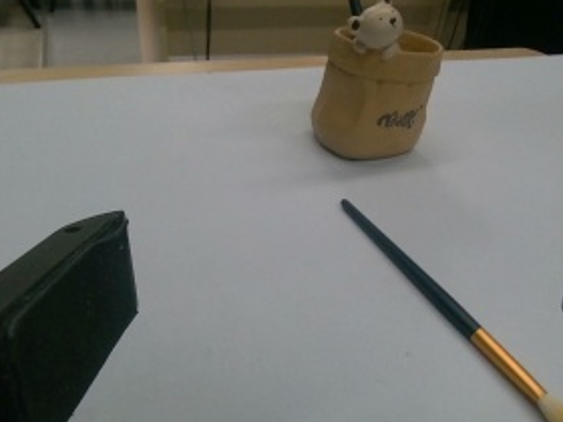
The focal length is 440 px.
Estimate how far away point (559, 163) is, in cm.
34.9
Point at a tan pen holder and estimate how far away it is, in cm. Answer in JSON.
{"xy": [377, 89], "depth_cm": 28.2}
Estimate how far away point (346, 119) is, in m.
0.297
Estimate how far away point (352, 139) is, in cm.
30.0
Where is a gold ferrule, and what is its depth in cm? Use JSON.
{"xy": [483, 338], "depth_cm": 18.5}
